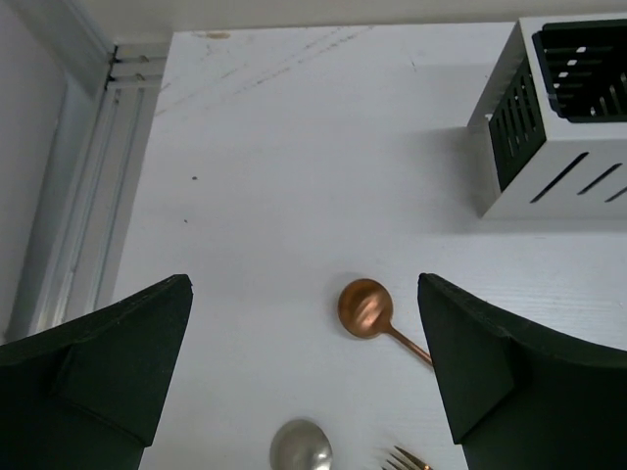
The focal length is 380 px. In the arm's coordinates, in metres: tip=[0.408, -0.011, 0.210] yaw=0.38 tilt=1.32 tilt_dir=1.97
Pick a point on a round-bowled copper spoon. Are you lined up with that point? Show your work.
Round-bowled copper spoon: pixel (365, 307)
Where the gripper would land if lowered straight down: (327, 354)
Error right in the image ≈ 0.033 m
Error up in the image ≈ 0.035 m
Image right, in the arm's axes = (cos(yaw), sin(yaw)) = (cos(0.38), sin(0.38)) = (0.929, 0.371)
Image up, in the arm's axes = (-sin(yaw), cos(yaw)) = (-0.371, 0.929)
Move = error right × image right + error up × image up = 0.033 × (0.929, 0.371) + 0.035 × (-0.371, 0.929) = (0.018, 0.045) m
Goal = tip + move = (0.408, -0.011) + (0.018, 0.045) = (0.426, 0.034) m
Length of the move = √(0.018² + 0.045²) = 0.048 m
Lined up (within 0.02 m)? 0.048 ≥ 0.02, so no
